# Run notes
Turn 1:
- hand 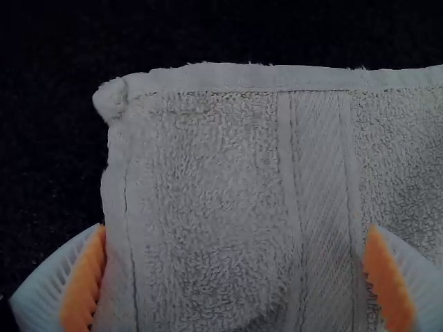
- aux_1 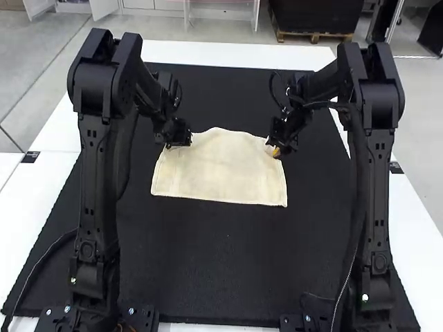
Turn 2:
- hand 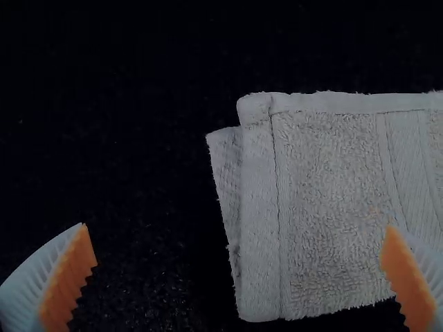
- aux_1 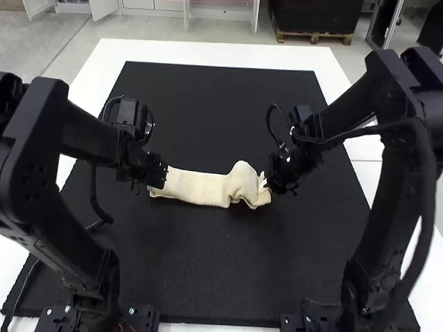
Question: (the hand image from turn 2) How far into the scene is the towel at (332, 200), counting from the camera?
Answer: about 13.9 cm

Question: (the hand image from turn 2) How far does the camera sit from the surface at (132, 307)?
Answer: about 17.0 cm

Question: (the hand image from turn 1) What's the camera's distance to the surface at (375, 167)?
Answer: about 12.9 cm

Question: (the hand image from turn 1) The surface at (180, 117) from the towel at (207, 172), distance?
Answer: about 2.0 cm

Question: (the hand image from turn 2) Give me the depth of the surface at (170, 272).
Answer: about 17.2 cm

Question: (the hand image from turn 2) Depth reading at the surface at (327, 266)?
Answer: about 13.0 cm

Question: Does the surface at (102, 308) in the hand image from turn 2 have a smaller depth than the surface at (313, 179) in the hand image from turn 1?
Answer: no

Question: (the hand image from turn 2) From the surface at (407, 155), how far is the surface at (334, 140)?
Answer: about 3.5 cm

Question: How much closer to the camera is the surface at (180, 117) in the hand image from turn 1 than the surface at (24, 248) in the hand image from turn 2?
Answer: 6.1 cm

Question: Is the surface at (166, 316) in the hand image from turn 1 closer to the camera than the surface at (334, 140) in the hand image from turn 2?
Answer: yes

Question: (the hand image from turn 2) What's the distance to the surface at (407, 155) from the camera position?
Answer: about 14.8 cm

